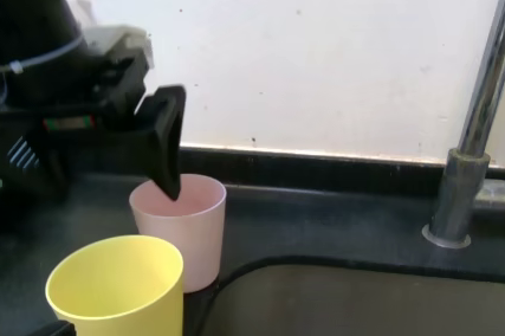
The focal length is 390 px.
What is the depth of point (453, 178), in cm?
36.8
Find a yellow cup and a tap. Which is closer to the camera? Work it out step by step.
Yellow cup: at (114, 285), depth: about 26.2 cm
Tap: at (471, 193), depth: about 36.8 cm
Compare the depths: 26.2 < 36.8
Closer: yellow cup
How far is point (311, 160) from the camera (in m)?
0.483
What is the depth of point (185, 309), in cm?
31.6
